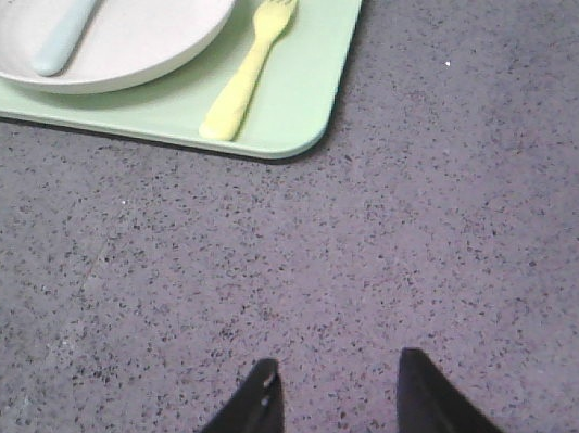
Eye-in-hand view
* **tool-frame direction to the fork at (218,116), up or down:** up
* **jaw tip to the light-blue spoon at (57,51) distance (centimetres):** 35.4
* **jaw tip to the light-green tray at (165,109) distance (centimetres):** 28.7
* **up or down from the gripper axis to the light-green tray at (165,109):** up
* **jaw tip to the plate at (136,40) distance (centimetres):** 35.5
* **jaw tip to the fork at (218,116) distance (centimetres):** 26.6
